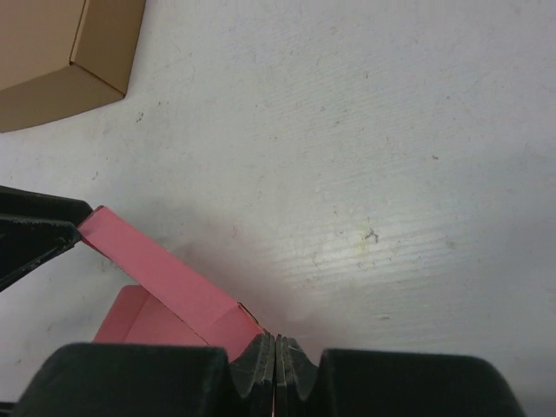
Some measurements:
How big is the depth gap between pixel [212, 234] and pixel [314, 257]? Something like 0.041 m.
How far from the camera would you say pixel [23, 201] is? Estimated at 0.211 m.
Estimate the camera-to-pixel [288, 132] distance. Depth: 0.248 m.
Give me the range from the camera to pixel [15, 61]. 0.356 m.
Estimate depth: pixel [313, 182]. Looks like 0.231 m.
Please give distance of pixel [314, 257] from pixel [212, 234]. Around 0.084 m.
